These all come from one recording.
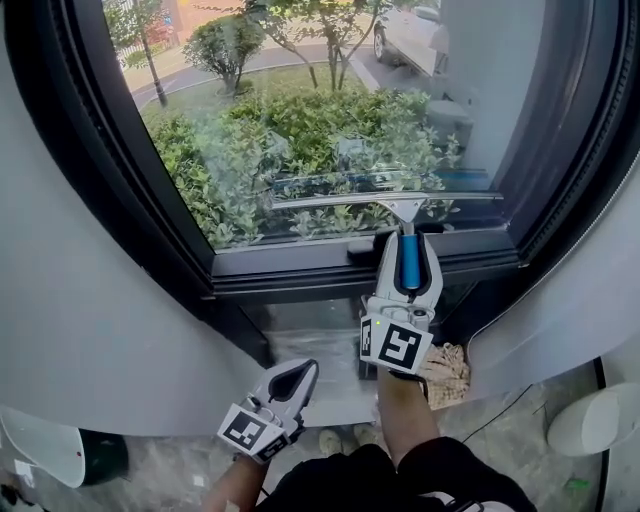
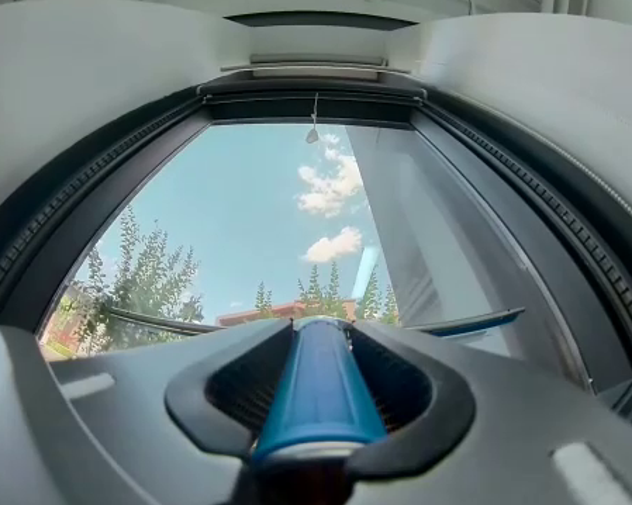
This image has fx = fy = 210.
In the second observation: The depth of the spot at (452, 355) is 61mm.
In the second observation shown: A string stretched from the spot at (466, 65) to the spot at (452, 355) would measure 661mm.
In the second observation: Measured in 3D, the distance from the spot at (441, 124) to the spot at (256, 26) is 1303mm.
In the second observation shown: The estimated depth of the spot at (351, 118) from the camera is 555mm.
